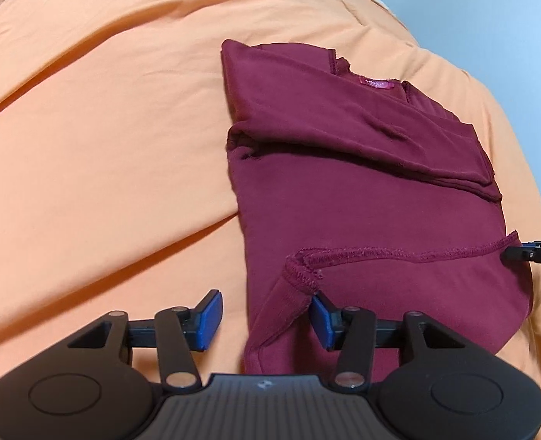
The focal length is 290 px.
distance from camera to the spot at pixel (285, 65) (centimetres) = 27
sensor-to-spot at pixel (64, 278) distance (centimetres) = 13
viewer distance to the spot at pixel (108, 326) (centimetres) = 8
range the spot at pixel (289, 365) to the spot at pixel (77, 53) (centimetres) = 35
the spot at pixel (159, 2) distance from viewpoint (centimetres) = 28
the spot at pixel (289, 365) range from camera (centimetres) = 14
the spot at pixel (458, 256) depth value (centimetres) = 23
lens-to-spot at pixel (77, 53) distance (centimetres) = 22
